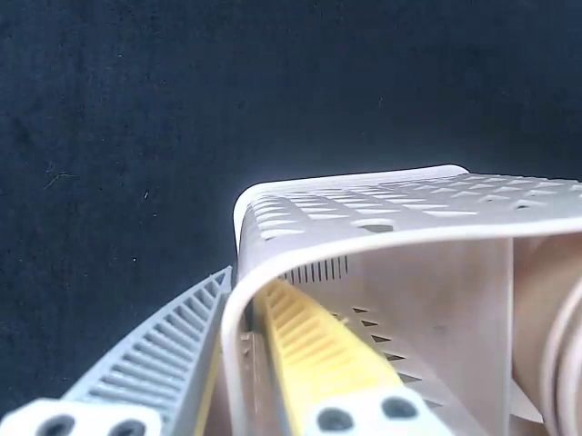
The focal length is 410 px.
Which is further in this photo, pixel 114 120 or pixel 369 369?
pixel 114 120

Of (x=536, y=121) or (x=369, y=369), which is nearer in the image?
(x=369, y=369)

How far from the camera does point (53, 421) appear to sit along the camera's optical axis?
2.77 inches

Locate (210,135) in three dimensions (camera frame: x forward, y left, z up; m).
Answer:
(0.290, 0.049, 0.054)

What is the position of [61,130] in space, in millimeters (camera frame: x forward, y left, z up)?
(284, 149, 56)

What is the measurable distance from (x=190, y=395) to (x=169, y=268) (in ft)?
0.697

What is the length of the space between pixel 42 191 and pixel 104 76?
3.50 inches

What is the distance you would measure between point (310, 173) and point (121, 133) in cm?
13.4

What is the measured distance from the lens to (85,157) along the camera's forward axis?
11.22 inches

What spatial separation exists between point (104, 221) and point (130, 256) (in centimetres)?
3.0

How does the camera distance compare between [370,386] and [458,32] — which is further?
[458,32]

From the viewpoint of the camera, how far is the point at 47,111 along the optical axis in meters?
0.283

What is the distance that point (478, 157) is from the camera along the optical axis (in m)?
0.299

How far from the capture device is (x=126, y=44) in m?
0.286

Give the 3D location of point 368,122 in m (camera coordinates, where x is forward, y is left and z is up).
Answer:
(0.295, -0.063, 0.064)

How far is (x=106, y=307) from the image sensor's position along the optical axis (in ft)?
0.943

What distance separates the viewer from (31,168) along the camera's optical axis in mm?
282

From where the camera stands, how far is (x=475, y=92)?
29.9 centimetres

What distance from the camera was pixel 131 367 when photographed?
0.088 metres

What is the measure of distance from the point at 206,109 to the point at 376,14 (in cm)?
13.9

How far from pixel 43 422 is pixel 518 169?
12.66 inches
